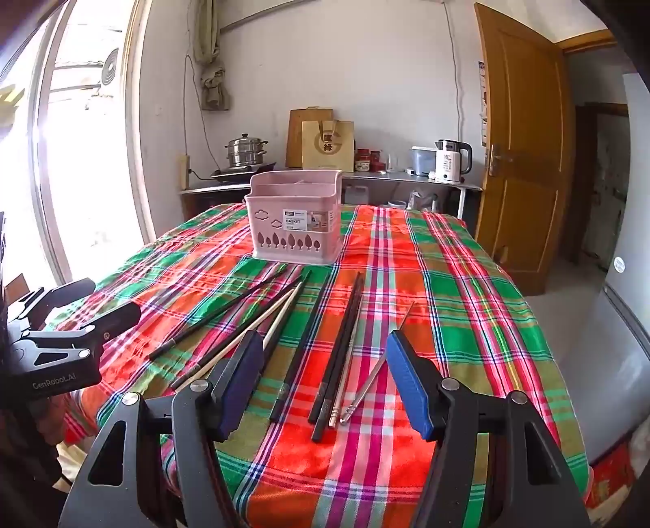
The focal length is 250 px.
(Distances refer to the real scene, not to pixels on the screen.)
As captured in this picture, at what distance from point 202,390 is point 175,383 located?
0.170 meters

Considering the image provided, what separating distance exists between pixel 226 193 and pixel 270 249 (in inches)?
52.85

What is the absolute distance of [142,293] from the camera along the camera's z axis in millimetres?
325

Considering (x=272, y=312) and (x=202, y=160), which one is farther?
(x=202, y=160)

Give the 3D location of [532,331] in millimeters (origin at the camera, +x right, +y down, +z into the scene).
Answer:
(261, 73, 224)

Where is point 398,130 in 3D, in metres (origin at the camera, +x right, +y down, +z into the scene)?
(0.512, -0.964, 1.441)

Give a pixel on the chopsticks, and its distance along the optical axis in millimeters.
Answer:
(337, 358), 228 millimeters

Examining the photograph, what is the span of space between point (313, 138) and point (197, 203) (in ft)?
3.032

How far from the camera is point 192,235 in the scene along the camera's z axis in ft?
1.770

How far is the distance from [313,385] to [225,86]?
2.116m

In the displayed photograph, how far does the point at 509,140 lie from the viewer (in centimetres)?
95.0

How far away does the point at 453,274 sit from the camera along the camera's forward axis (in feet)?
1.163

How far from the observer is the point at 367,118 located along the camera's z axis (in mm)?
1449

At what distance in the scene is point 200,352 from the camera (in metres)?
0.233

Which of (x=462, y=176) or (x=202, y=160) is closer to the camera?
(x=462, y=176)

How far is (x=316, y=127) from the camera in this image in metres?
1.293

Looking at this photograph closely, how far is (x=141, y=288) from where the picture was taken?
1.119 ft

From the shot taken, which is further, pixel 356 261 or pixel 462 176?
pixel 462 176
